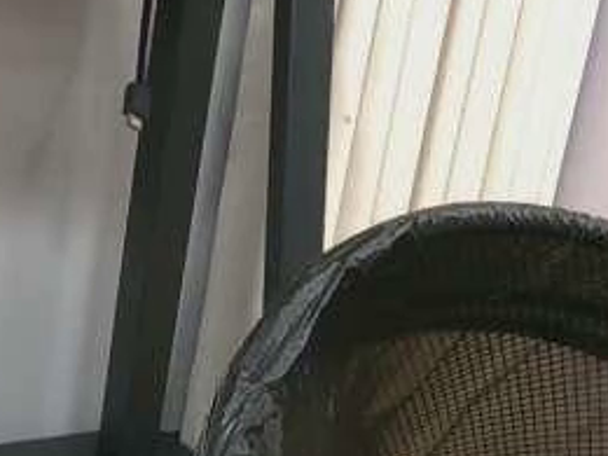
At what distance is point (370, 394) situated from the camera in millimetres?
283

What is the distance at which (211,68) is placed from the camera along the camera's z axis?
2.463ft

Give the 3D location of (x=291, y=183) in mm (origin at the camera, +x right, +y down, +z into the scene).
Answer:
(-10, -29, 636)

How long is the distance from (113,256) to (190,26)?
0.827 ft

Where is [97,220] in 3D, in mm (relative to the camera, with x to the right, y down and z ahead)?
(-195, -7, 857)

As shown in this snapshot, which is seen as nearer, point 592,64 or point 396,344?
point 396,344

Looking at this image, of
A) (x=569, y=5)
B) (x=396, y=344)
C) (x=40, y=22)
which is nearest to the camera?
(x=396, y=344)

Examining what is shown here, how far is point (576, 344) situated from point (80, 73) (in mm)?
613

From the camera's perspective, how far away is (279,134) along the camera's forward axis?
635 millimetres

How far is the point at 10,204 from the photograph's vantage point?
79.6cm

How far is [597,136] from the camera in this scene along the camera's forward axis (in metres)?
1.036

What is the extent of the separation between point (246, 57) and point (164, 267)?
8.16 inches

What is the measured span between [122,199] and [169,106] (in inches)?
6.20

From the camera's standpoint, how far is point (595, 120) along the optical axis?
1036mm

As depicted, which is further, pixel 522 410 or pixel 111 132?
pixel 111 132

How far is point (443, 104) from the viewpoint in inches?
35.29

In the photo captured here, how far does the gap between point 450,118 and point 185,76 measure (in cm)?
28.1

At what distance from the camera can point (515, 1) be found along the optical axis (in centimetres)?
91.7

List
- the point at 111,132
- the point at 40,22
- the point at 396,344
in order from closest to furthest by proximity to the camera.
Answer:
the point at 396,344, the point at 40,22, the point at 111,132

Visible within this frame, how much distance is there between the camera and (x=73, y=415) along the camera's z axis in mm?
886

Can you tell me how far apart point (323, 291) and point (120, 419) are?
0.618 meters

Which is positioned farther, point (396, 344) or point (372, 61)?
point (372, 61)

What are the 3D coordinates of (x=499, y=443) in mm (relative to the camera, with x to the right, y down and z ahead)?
(61, 69, 299)
